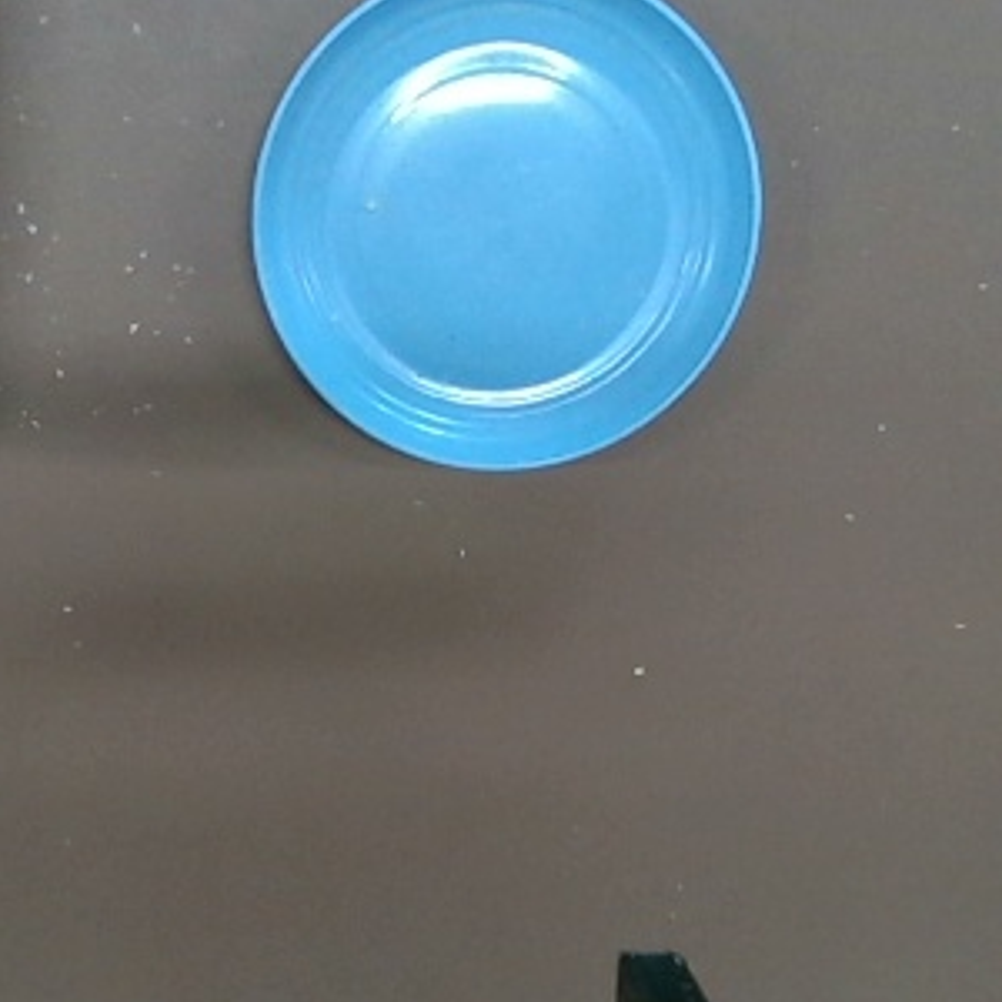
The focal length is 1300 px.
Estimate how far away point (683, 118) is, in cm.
50.5
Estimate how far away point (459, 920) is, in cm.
61.8
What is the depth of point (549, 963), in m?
0.625
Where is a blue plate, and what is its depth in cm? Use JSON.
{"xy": [506, 202], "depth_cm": 52.1}
